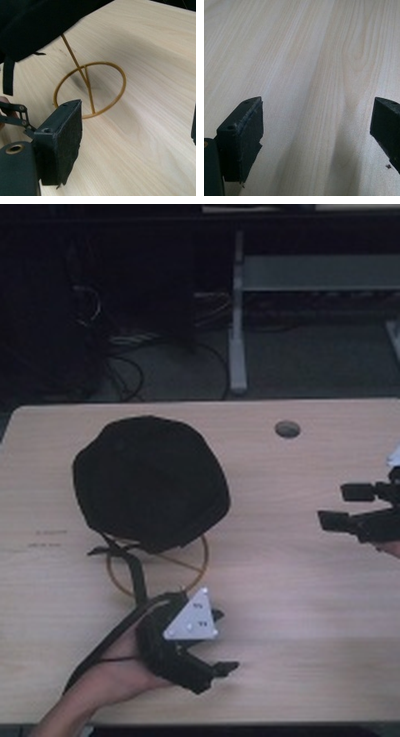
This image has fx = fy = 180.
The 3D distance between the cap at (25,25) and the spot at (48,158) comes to 0.159 m.
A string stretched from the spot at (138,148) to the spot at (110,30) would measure 0.374 m.
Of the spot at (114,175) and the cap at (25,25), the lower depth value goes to the cap at (25,25).
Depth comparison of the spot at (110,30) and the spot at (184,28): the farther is the spot at (110,30).
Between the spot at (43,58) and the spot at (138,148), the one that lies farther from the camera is the spot at (43,58).
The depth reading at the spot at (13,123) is 0.268 m.
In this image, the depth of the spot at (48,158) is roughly 0.070 m.
